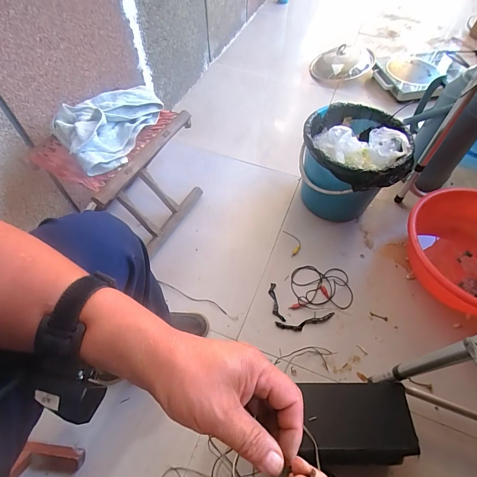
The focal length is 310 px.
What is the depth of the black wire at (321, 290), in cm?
82.4
